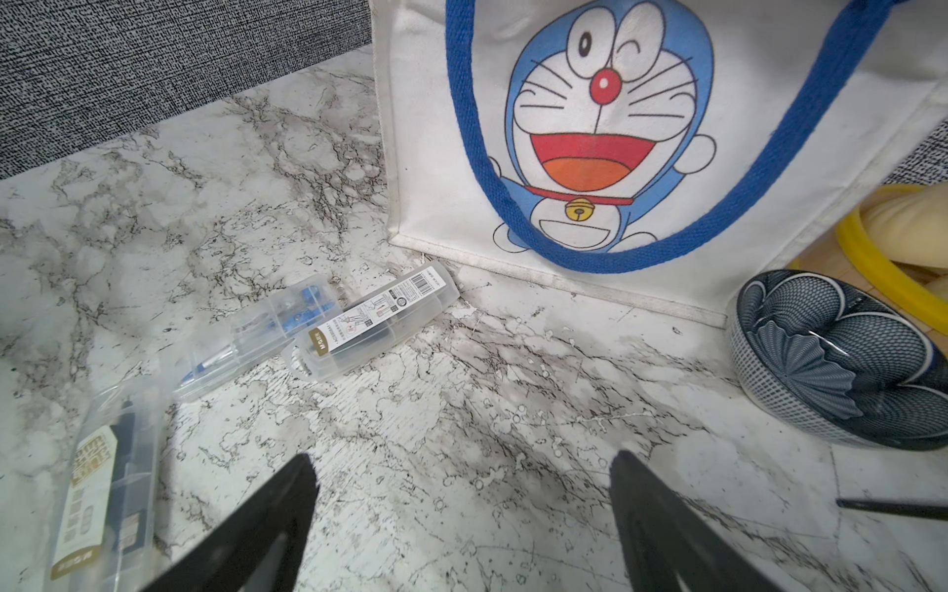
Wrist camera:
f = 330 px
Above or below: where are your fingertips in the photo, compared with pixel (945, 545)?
Above
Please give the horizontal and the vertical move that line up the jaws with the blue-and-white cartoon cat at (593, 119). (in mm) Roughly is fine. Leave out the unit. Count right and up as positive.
[75, 83]
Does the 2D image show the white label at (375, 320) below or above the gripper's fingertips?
Above
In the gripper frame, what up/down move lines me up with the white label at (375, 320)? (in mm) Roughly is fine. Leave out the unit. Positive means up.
-49
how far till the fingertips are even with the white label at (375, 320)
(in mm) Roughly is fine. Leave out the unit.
156
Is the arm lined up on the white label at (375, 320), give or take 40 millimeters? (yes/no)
No
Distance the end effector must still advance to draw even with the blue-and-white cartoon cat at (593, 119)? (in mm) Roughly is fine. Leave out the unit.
154
